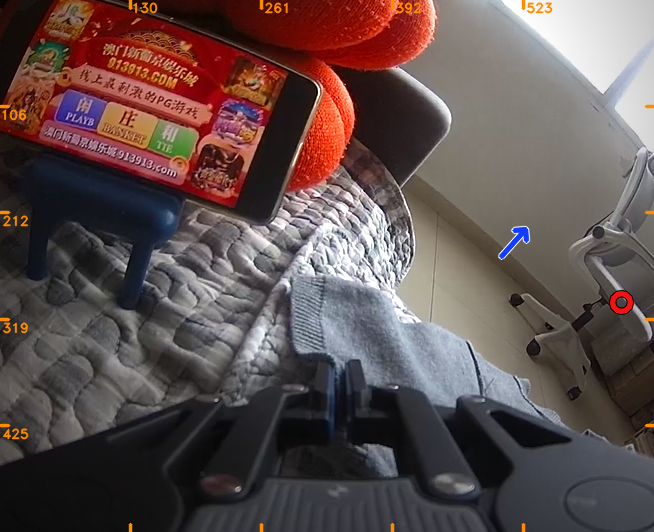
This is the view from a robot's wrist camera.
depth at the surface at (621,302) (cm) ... 127.0
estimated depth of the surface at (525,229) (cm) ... 192.5
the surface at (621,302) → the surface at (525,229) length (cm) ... 75.2
